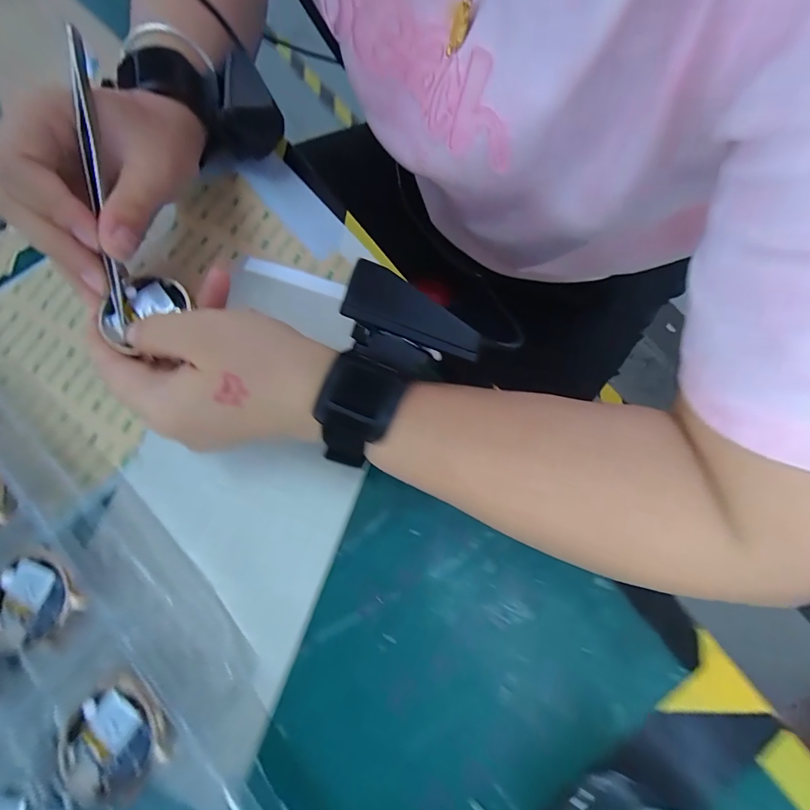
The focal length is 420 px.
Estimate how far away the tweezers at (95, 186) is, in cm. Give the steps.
Edge pixels: (69, 23), (123, 342)
Real size across the line of sight: about 15.3 cm
Apparent size = sqrt((123 - 69)^2 + (342 - 23)^2) = 324 px
Depth = focal length * real size / apparent size = 420 * 15.3 / 324 = 19.8 cm
